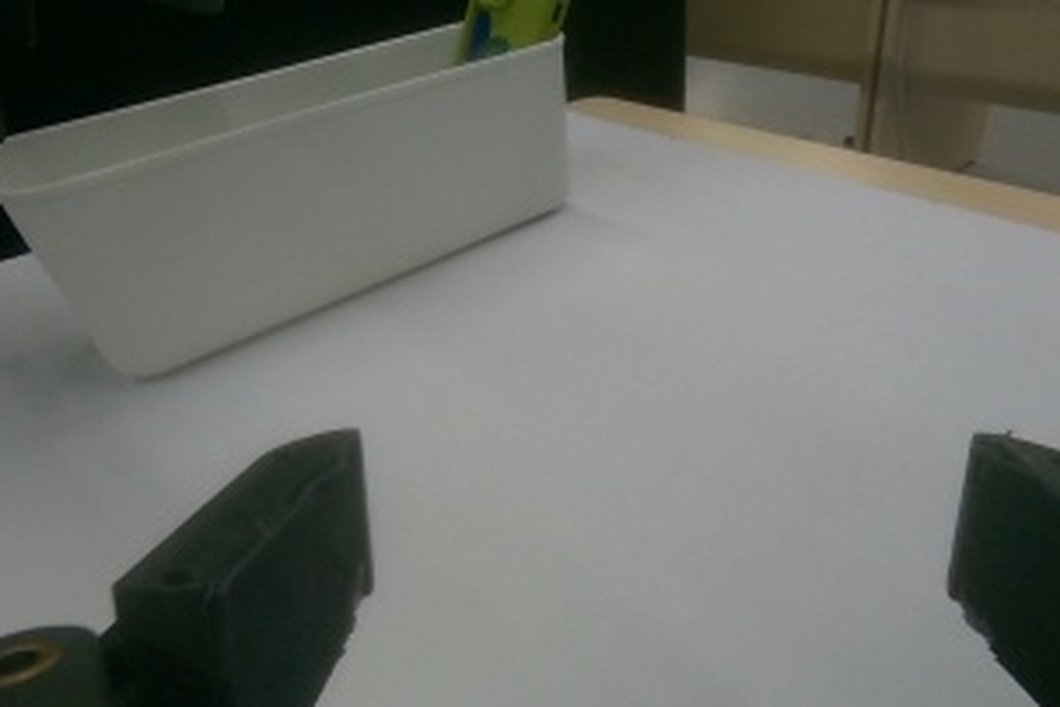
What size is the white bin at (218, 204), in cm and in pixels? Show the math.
Physical size ≈ 25.6 cm
Opposite edges: (43, 265), (566, 133)
Size in the image = √((566 − 43)² + (265 − 133)²) = 539 px
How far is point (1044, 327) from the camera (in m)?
0.317
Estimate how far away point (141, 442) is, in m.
0.313
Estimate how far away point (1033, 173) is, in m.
2.040
